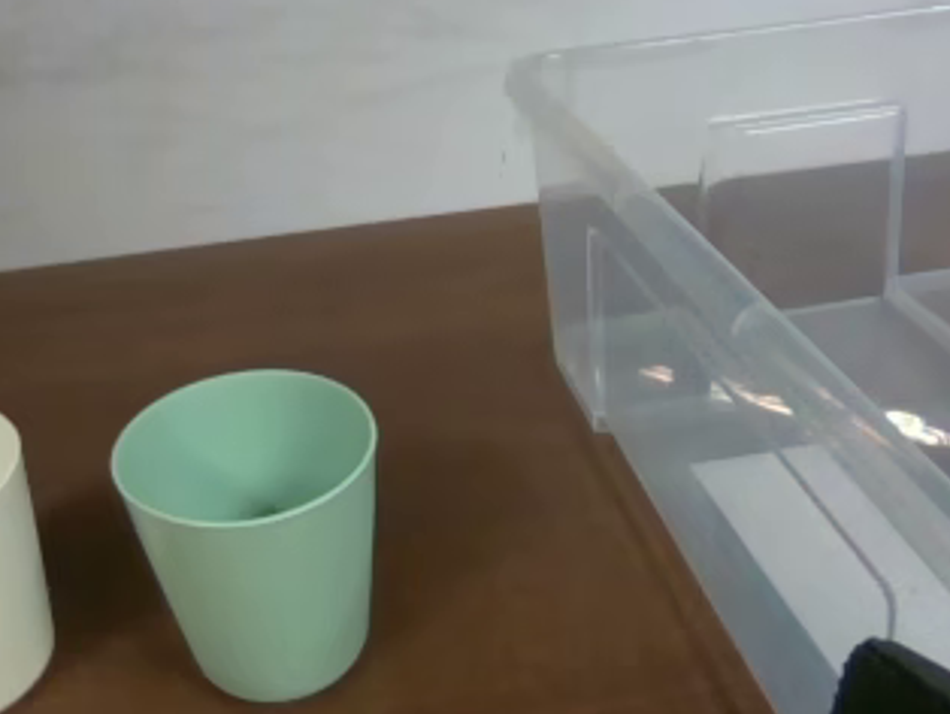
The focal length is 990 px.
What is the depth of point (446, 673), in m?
0.315
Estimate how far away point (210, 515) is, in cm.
33.3
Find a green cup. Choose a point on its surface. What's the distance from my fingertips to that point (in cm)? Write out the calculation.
Where the fingertips would meet: pixel (365, 701), depth ≈ 9.5 cm
Green cup: pixel (240, 461), depth ≈ 33.3 cm
Forward = object depth − fingertip depth = 33.3 − 9.5 = 23.8 cm
Right of the fingertips ≈ -4.5 cm
Down from the fingertips ≈ 0.3 cm
Total distance = √(forward² + right² + down²) = √(23.8² + (-4.5)² + 0.3²) = 24.2 cm
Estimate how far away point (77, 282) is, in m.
0.598
